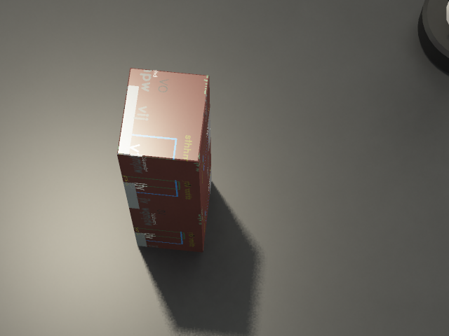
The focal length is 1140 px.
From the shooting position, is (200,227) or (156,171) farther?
(200,227)

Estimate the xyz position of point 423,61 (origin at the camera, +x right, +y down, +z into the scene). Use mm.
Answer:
(194, -104, 1118)

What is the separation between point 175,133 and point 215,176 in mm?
232

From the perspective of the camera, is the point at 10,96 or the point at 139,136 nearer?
the point at 139,136

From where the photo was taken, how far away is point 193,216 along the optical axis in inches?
37.55

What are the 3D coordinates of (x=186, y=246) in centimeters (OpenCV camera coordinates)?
(-3.4, 7.1, 103.2)

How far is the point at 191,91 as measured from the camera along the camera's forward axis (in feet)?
2.816

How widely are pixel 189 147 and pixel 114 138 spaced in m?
0.258

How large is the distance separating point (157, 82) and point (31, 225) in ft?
0.854

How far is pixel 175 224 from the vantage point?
97.8cm

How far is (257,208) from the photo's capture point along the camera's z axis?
41.79 inches

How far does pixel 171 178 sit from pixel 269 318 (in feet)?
0.690

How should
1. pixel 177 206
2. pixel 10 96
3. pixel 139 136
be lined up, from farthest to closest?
pixel 10 96 → pixel 177 206 → pixel 139 136

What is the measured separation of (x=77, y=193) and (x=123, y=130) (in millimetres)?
235

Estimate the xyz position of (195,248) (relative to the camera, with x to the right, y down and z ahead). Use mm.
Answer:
(-26, 73, 1037)

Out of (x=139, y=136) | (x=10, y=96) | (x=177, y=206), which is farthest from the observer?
(x=10, y=96)

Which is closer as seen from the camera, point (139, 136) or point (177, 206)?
point (139, 136)

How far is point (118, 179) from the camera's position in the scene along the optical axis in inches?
42.20

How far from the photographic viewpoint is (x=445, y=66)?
1.102 meters

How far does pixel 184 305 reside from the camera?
3.371 feet

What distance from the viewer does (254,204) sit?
1063 millimetres

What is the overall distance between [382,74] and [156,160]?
0.348 meters

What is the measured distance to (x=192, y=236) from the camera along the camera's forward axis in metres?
1.005
